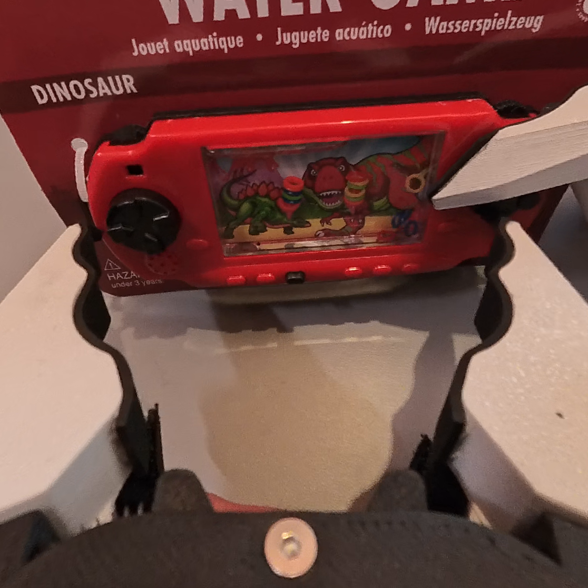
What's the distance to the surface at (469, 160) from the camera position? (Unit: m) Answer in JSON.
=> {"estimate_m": 0.12}
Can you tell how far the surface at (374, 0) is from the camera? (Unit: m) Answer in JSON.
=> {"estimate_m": 0.10}
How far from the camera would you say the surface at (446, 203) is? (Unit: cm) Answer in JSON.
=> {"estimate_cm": 13}
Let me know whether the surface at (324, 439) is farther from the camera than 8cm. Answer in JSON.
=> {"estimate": true}
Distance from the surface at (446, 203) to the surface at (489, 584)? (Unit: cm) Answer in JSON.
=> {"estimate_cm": 10}
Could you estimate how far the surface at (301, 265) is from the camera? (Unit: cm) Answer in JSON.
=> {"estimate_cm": 15}
